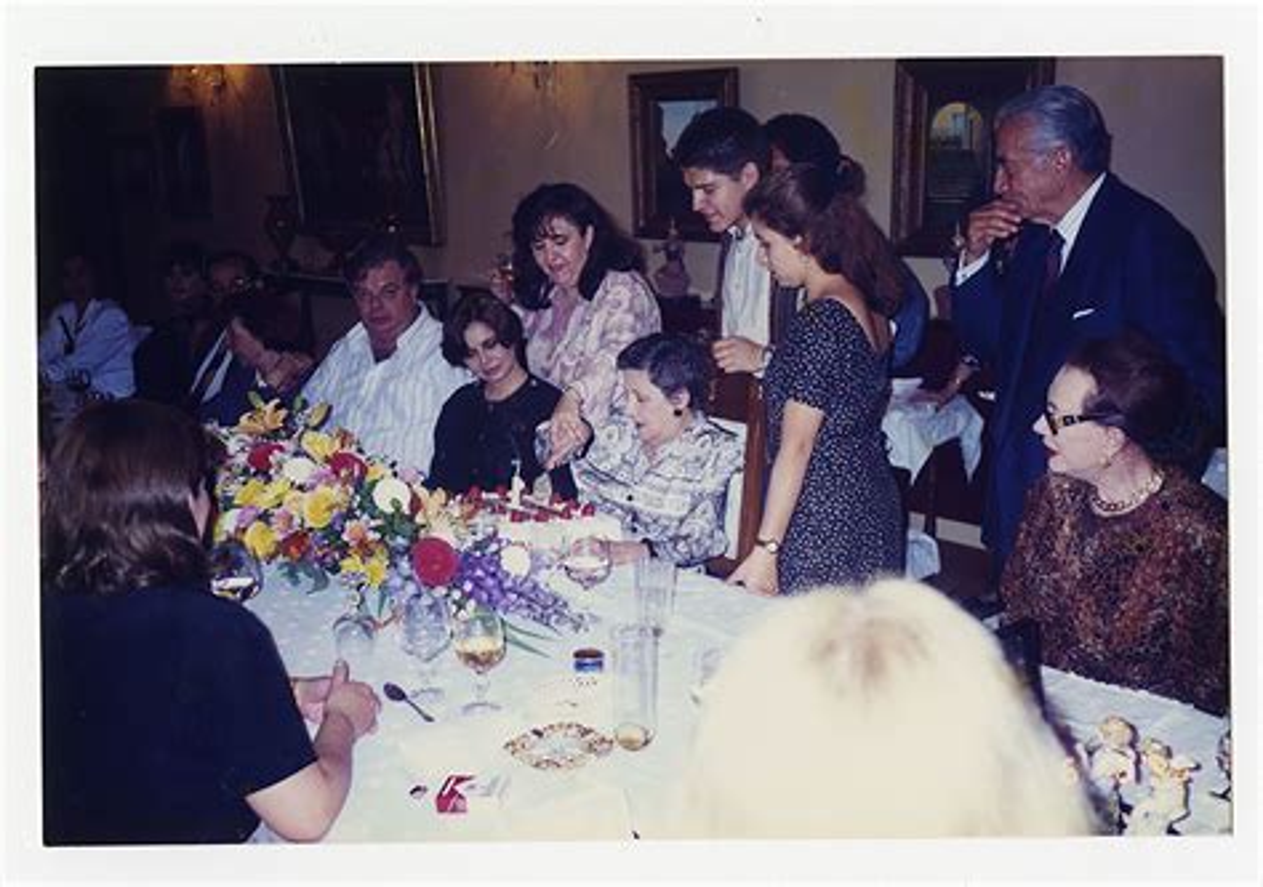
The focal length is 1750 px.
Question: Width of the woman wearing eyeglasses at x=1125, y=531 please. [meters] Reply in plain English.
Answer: The span of the woman wearing eyeglasses at x=1125, y=531 from edge to edge is 0.36 m.

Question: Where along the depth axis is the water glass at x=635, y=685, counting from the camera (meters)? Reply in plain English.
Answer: The range from the camera to the water glass at x=635, y=685 is 2.71 m.

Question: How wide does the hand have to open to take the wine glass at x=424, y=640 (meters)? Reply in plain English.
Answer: The breadth of the wine glass at x=424, y=640 is about 0.08 m.

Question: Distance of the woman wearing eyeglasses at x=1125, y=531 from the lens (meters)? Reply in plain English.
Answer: From where the picture was taken, the woman wearing eyeglasses at x=1125, y=531 is about 2.92 m away.

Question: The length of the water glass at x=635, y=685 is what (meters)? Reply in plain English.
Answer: Physically, the water glass at x=635, y=685 is about 0.19 m in length.

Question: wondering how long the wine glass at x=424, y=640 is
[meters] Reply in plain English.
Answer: The length of the wine glass at x=424, y=640 is about 0.18 m.

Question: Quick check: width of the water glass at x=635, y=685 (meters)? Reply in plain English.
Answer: The true width of the water glass at x=635, y=685 is 0.07 m.

